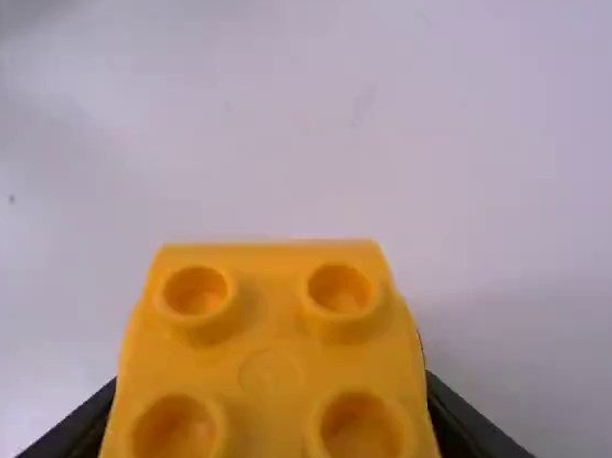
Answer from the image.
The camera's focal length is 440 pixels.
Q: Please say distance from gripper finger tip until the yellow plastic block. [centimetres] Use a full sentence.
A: Right now, the yellow plastic block is 3.4 cm from the gripper tips.
